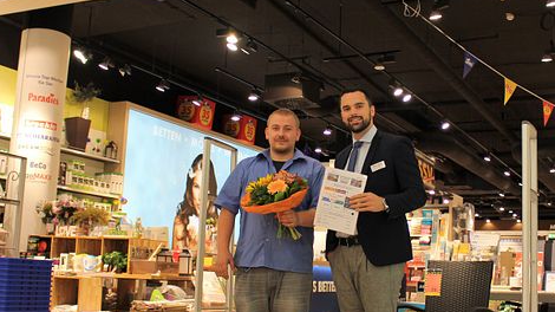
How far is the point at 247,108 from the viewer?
16282 mm

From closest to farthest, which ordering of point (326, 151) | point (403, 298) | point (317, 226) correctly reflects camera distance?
point (317, 226) → point (403, 298) → point (326, 151)

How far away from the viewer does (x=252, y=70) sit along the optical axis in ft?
45.7

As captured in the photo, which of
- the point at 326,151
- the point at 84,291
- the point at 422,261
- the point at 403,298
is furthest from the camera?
the point at 326,151

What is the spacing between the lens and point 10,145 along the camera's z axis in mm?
9647

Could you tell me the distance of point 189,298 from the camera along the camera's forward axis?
787cm

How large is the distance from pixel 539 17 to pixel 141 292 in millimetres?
6487

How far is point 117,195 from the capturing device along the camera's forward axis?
37.9ft

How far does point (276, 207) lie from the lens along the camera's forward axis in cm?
353

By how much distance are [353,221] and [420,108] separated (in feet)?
42.0

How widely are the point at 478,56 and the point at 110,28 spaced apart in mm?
5733

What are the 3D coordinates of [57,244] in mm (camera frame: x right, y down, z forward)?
(-2283, 911, 8505)

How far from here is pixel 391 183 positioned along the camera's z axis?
3.60m

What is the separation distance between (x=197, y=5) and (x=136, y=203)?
354 cm

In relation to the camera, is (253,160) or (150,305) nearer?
(253,160)

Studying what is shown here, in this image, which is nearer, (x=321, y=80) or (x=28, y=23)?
(x=28, y=23)

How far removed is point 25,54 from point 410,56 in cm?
617

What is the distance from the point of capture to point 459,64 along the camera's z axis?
13283mm

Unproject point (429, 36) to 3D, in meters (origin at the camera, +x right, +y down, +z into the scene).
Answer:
(2.26, -1.79, 11.66)

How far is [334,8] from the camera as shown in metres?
10.6

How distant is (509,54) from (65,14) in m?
6.81

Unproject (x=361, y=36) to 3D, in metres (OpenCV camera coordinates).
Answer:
(1.25, -1.78, 11.69)

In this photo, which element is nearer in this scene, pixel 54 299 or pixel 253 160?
pixel 253 160
